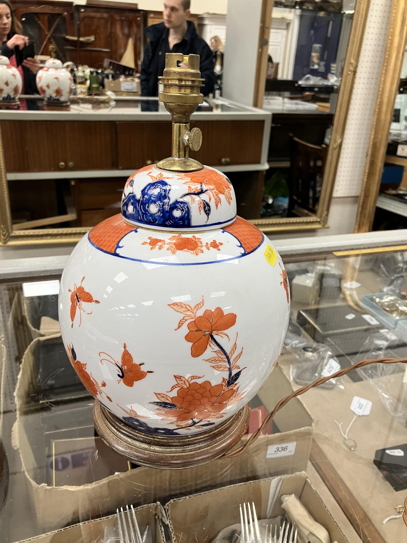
(1) How far is the brass bulb holder from where the picture was taken?
Solution: 21.2 inches
(2) Answer this for the image: the turned wooden lamp base closer to the camera than the porcelain ginger jar lamp seen at column 173, row 304?
Solution: no
(3) The cardboard box seen at column 143, row 478 and the spot at pixel column 179, row 253: which one is nearer to the camera?
Solution: the spot at pixel column 179, row 253
(4) The turned wooden lamp base seen at column 169, row 445 to the porcelain ginger jar lamp seen at column 173, row 304, how far?
Solution: 6.9 inches
(5) The spot at pixel column 123, row 385 or the spot at pixel column 232, row 433, farther from camera?
Solution: the spot at pixel column 232, row 433
(6) Give me the range from the camera to the spot at pixel column 314, row 452.
Solution: 26.7 inches
